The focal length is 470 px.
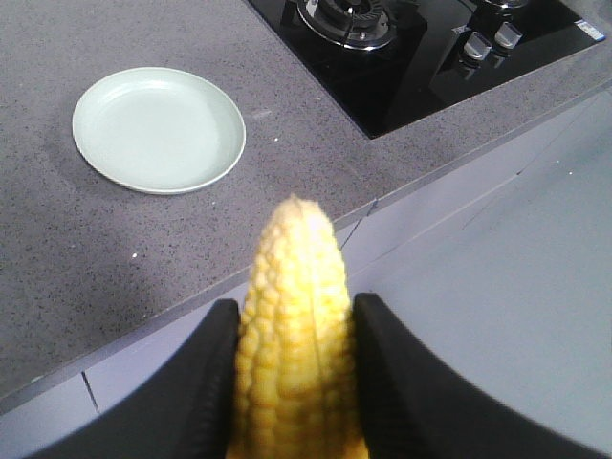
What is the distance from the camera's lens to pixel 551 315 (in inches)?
62.18

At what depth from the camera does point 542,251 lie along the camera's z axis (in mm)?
1710

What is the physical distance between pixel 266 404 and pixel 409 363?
0.086ft

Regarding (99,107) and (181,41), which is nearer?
(99,107)

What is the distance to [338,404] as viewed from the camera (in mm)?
72

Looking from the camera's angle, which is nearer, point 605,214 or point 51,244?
point 51,244

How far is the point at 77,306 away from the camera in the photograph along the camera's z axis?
434 mm

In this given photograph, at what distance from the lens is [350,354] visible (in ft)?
0.287

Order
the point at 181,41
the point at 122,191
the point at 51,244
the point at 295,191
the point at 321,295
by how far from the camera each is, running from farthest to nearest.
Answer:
the point at 181,41 > the point at 295,191 > the point at 122,191 > the point at 51,244 > the point at 321,295

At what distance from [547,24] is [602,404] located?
3.875 ft

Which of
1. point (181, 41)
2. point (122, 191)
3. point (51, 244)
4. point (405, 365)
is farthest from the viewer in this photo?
point (181, 41)

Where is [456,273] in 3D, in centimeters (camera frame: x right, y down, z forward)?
(53.2, 21.1, 154.9)

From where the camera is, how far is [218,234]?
1.677ft

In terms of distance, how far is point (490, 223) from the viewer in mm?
1717

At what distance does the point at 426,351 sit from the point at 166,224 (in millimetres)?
444

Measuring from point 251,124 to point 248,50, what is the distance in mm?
153

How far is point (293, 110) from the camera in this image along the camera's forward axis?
65.1cm

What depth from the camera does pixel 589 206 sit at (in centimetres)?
189.9

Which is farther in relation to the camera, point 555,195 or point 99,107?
point 555,195

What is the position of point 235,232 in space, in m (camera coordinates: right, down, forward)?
(-0.063, 0.027, 0.517)

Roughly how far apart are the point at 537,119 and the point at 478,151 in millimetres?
160

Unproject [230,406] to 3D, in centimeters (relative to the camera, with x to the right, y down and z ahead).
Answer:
(-0.9, 3.0, 7.2)

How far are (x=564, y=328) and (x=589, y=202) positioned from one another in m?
0.618
